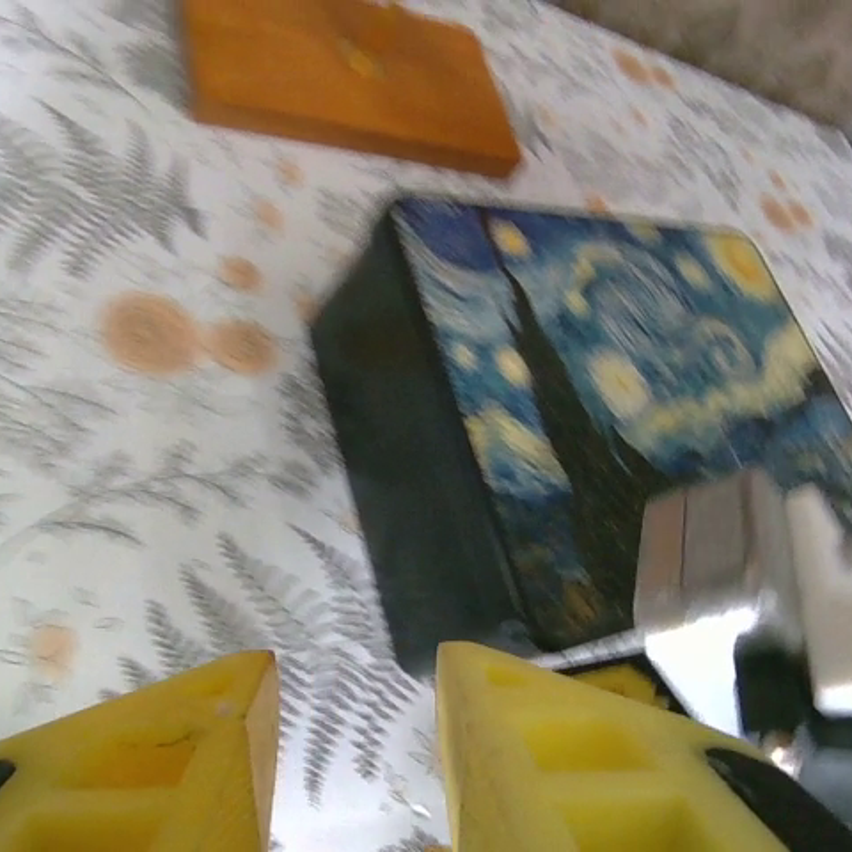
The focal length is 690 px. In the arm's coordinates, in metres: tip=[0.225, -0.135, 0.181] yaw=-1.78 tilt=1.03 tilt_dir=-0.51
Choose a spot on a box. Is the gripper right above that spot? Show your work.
Box: at (570, 391)
Going straight down, the gripper lands at: (135, 756)
Gap right in the image ≈ 0.129 m
Gap up in the image ≈ 0.123 m
Image right, in the arm's axes = (cos(yaw), sin(yaw)) = (cos(-1.78), sin(-1.78)) = (-0.208, -0.978)
Image up, in the arm's axes = (-sin(yaw), cos(yaw)) = (0.978, -0.208)
Move = gap right * image right + gap up * image up = 0.129 * (-0.208, -0.978) + 0.123 * (0.978, -0.208) = (0.093, -0.152) m
New position = tip + move = (0.225, -0.135) + (0.093, -0.152) = (0.318, -0.287) m
Length of the move = sqrt(0.093^2 + (-0.152)^2) = 0.178 m
Lined up (within 0.02 m)? 0.178 >= 0.02, so no
